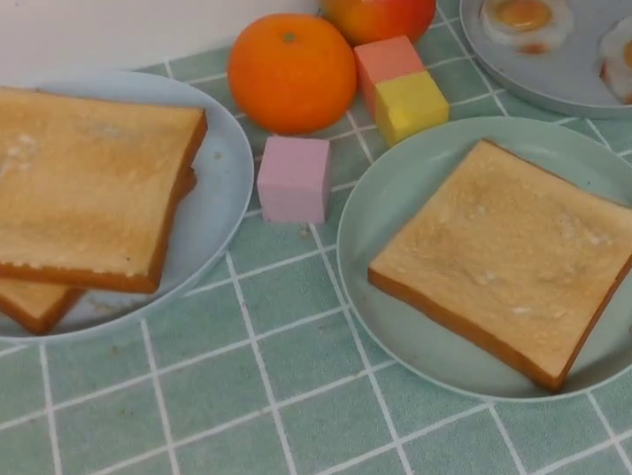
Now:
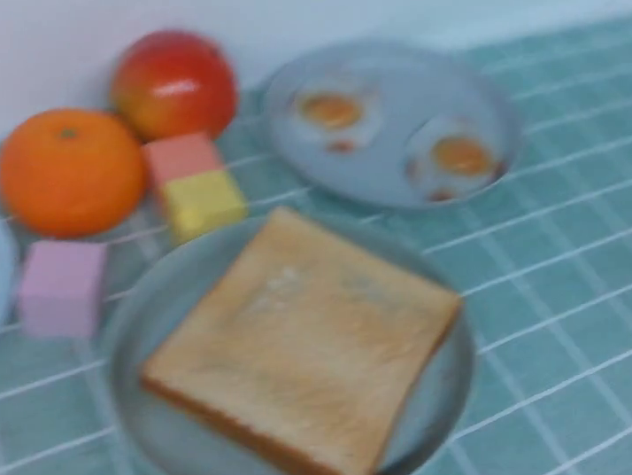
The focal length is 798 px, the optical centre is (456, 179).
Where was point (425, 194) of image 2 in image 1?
[619, 96]
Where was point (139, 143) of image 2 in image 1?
[350, 46]
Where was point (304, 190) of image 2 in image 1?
[499, 92]
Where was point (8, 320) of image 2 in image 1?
[251, 206]
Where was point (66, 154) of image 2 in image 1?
[291, 57]
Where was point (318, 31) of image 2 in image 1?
out of view
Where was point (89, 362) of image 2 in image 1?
[324, 246]
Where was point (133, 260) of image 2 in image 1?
[351, 155]
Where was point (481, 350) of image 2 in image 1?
out of view
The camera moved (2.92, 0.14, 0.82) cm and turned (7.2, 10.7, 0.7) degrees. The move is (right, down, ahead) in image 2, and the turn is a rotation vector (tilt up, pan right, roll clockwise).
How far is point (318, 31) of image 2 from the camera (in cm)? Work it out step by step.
In image 1: out of view, so can't triangulate
Depth ≈ 59.8 cm
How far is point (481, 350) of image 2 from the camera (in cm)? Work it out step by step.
In image 1: out of view, so can't triangulate
Depth ≈ 46.1 cm
